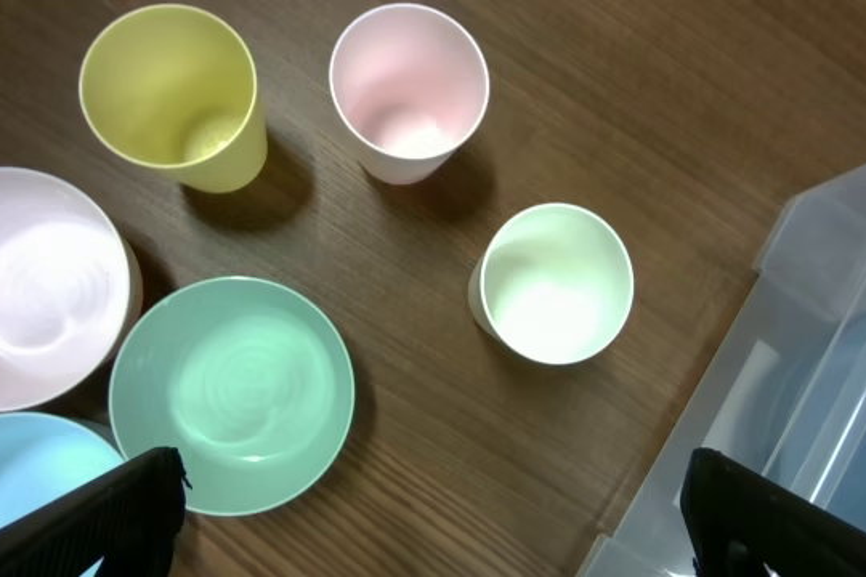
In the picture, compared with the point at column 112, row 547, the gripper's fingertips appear higher.
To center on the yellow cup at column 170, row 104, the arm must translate left.
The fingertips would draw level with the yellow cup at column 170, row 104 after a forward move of 9.3 inches.
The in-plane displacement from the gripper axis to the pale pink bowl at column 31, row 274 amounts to 9.1 inches left and 2.0 inches down.
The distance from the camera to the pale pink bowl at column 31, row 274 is 11.6 inches.
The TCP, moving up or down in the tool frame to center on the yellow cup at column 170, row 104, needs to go 1.5 inches up.
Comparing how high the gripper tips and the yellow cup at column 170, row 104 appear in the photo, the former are lower.
